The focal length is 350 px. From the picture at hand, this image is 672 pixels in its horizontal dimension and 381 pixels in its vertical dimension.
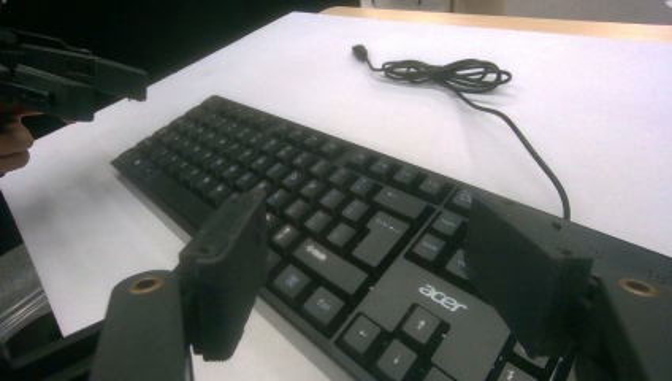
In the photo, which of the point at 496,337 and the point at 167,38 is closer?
the point at 496,337

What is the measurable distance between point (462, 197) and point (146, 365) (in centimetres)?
18.3

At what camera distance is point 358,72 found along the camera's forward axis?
396 mm

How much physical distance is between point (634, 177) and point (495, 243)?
7.65 inches

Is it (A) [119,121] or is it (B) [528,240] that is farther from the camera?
(A) [119,121]

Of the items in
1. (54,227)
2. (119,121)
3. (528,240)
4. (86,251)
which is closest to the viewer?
(528,240)

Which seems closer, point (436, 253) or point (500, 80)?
point (436, 253)

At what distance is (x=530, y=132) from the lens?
0.26m

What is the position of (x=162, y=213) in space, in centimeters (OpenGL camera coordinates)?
(-14.0, -1.9, -27.9)

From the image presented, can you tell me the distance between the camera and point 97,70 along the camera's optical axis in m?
0.27

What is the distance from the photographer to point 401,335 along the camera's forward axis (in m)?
0.15

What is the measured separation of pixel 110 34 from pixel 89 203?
1.030 ft

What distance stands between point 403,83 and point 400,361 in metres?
0.28

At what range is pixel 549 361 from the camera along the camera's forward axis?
0.426 ft

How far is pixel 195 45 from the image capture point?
57.6cm

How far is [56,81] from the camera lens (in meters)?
0.21

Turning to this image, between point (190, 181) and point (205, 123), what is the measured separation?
0.09m

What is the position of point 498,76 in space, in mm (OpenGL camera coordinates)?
(147, 102, -309)

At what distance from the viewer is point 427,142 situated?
0.28m

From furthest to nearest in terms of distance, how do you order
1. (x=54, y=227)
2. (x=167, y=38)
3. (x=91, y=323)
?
(x=167, y=38) → (x=54, y=227) → (x=91, y=323)

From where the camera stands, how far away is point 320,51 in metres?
0.47

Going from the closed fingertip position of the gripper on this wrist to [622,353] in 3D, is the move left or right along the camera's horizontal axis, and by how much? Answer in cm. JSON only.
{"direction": "right", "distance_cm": 3.5}

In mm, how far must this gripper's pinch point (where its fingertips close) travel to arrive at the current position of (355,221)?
92

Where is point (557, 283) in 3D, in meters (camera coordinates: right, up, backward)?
(0.043, -0.018, -0.066)

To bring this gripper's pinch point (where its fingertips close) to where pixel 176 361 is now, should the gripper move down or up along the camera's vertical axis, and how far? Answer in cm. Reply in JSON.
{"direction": "down", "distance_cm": 1.8}

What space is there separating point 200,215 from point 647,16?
2163 millimetres

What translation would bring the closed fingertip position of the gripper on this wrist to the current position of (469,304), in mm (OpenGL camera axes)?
(53, -46, -47)
